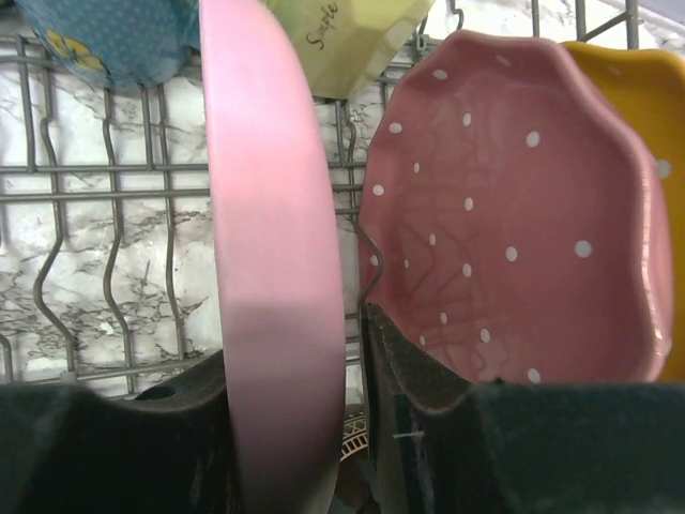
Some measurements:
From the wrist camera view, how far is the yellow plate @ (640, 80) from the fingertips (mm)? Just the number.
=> 150
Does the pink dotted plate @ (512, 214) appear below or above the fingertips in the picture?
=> Above.
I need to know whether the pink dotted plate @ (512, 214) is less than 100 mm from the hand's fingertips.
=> Yes.
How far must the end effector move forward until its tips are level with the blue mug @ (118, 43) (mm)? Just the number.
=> 115
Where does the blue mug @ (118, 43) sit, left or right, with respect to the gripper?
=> left
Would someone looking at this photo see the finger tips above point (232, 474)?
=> Yes.
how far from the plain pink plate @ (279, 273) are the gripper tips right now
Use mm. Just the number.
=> 77
